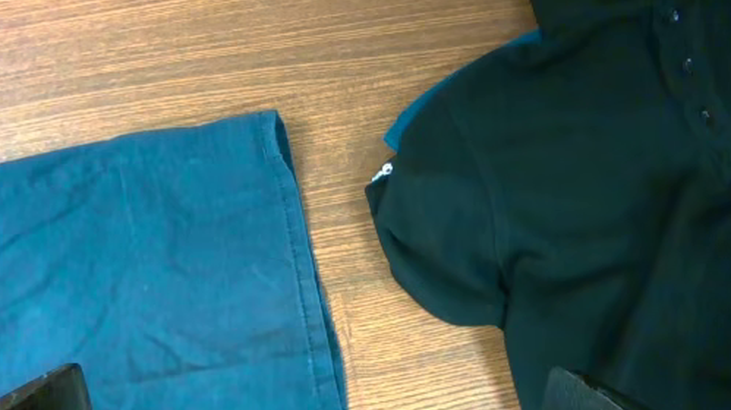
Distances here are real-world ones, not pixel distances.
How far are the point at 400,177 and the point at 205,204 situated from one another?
5.17 inches

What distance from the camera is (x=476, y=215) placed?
12.08 inches

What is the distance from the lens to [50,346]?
0.929ft

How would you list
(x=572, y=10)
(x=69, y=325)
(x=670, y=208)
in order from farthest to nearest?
(x=572, y=10), (x=670, y=208), (x=69, y=325)

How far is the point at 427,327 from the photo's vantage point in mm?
310

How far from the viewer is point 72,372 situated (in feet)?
0.27

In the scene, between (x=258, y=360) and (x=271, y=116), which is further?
(x=271, y=116)

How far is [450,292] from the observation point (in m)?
0.30

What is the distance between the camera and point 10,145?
31.6 cm

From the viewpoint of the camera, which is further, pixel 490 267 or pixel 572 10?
pixel 572 10

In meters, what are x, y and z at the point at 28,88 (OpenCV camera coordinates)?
(-0.246, -0.085, 0.326)

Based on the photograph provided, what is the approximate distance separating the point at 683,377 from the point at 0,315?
42.3 centimetres

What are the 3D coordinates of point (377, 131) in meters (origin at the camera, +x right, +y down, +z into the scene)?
(0.008, -0.052, 0.340)

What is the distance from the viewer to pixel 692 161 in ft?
1.07

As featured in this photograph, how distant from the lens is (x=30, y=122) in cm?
32.1

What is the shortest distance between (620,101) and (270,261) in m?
0.26

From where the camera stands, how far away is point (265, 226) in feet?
1.03

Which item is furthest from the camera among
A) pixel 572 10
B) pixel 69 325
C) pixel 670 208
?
pixel 572 10

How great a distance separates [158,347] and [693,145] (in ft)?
1.22

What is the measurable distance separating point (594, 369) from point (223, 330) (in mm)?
225

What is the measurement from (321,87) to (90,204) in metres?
0.18

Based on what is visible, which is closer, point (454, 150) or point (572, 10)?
point (454, 150)

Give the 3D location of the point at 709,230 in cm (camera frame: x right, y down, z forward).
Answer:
(21.6, 1.6, 31.5)
